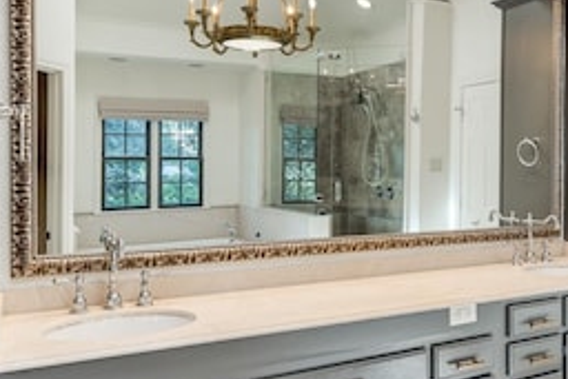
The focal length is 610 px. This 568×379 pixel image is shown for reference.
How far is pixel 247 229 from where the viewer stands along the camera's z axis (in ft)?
8.40

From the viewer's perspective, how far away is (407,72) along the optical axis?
113 inches

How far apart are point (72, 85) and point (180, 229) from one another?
2.15ft

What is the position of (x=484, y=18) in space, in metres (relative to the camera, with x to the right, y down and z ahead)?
(1.06, -0.89, 3.05)

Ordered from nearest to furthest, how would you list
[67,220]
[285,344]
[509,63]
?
[285,344]
[67,220]
[509,63]

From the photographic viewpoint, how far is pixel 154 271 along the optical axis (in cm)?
238

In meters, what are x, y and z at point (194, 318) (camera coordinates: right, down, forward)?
(-0.28, 0.43, 2.11)

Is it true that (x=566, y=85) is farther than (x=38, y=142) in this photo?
Yes

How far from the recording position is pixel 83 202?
235cm

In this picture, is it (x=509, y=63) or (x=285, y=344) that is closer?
(x=285, y=344)

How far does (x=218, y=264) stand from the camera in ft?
8.13

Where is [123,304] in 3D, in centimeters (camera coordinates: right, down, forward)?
(-54, 40, 226)

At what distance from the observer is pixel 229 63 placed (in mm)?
2536

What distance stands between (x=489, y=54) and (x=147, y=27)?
1718mm

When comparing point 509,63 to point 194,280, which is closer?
point 194,280

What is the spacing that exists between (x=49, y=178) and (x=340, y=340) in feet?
3.82

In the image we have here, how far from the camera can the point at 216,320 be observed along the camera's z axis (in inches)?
78.9

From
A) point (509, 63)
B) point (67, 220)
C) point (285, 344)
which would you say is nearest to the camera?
point (285, 344)

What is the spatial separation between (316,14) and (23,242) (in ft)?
4.77

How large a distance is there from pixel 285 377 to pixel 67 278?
2.84 feet

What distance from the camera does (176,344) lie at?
5.84ft

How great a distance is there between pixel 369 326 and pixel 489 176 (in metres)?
1.38

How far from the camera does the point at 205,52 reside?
2500 mm
